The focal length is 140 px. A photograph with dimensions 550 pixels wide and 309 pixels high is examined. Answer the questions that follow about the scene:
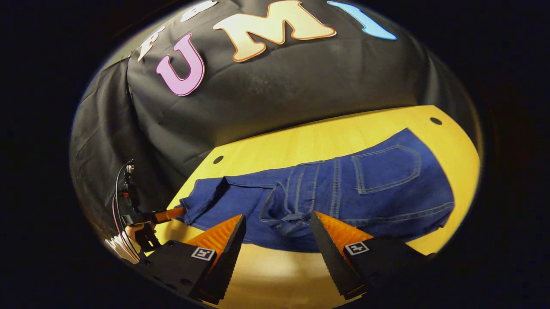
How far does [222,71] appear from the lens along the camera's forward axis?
0.37 m

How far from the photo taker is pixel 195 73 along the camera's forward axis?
36.9 cm

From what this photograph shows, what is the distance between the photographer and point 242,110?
0.50 meters

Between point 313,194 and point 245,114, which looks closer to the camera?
point 313,194

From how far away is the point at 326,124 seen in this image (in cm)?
45.3

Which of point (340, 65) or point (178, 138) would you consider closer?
point (340, 65)

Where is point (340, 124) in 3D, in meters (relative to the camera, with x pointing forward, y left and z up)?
(0.418, -0.221, 0.129)

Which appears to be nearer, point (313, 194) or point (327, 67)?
point (313, 194)

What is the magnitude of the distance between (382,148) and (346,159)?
8.9 centimetres

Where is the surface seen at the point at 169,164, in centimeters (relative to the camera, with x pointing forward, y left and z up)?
(83.8, 82.6, -5.8)

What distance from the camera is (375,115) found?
0.38 metres

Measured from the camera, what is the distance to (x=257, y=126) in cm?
54.9

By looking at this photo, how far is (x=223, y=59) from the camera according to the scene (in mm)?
337

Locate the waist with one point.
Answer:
(400, 193)

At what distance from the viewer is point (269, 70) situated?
36.6cm

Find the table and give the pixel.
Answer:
(301,141)

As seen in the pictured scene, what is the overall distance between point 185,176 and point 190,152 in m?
0.34

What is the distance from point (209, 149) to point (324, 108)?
60.9 centimetres

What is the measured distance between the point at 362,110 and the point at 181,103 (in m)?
0.77
